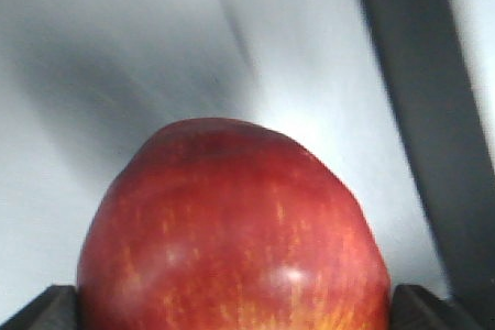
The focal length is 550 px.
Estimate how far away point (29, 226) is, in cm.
20.0
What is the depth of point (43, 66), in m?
0.178
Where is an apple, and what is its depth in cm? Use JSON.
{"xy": [233, 278], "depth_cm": 10.0}
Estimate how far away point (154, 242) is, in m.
0.104
